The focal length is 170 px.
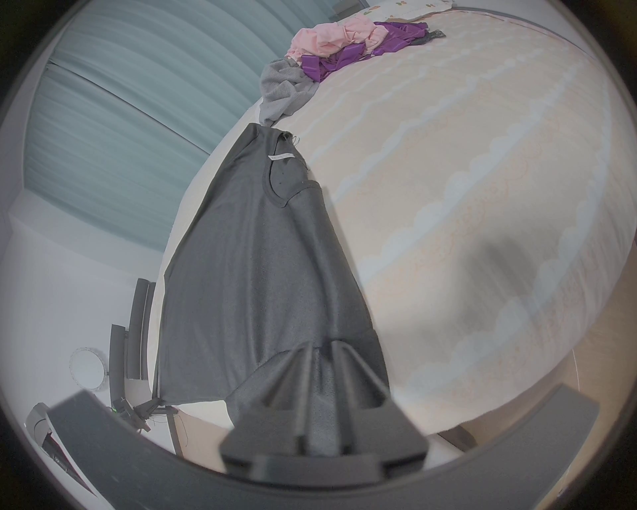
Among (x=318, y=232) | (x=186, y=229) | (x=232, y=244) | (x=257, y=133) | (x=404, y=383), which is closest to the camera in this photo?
(x=404, y=383)

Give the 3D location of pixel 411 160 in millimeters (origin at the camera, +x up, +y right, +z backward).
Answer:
(74, 74, -117)

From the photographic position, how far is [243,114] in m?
1.084

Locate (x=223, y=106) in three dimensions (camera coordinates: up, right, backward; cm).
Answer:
(116.3, -75.7, -97.9)

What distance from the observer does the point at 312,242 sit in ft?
0.436

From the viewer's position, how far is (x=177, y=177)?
1309 millimetres

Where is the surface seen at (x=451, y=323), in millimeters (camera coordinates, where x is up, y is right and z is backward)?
(-38, 72, -76)

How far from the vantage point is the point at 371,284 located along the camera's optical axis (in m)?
0.110

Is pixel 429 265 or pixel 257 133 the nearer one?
pixel 429 265

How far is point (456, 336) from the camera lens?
0.072m

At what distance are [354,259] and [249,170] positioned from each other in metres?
0.281

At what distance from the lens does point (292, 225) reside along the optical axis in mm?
164

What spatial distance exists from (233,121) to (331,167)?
1.543 meters

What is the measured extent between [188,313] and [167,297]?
10.88 inches

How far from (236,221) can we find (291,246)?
144mm

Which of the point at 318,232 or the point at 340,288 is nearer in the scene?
the point at 340,288

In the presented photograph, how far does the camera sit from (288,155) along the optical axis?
0.685 feet

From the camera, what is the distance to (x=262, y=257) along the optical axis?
0.177 metres

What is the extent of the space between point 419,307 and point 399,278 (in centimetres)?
2.2

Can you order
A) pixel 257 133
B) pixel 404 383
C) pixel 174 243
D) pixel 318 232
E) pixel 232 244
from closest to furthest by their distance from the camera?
pixel 404 383
pixel 318 232
pixel 232 244
pixel 257 133
pixel 174 243

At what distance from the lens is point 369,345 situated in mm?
89

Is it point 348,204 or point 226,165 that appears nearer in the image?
point 348,204

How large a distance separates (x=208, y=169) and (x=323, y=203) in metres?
0.879
